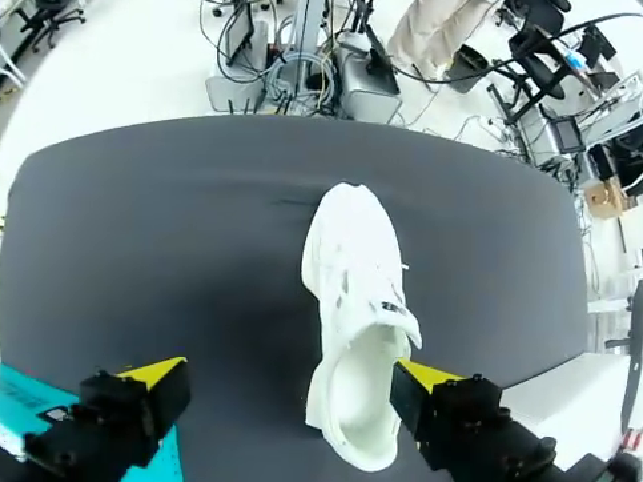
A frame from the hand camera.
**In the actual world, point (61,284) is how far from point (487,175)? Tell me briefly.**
The straight-line distance between point (61,284) and point (487,175) is 68.3 cm.

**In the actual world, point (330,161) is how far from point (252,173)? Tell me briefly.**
The straight-line distance between point (330,161) and point (252,173) is 10.3 cm.

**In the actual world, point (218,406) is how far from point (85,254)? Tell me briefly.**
The straight-line distance between point (218,406) and point (85,254) is 26.8 cm.

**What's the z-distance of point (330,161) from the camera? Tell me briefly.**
Point (330,161) is at a depth of 36.1 cm.

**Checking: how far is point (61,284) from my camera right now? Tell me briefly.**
The distance between the lens and point (61,284) is 26.1 cm.

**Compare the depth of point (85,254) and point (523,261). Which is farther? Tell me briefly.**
As for point (85,254) and point (523,261), the farther away is point (523,261).

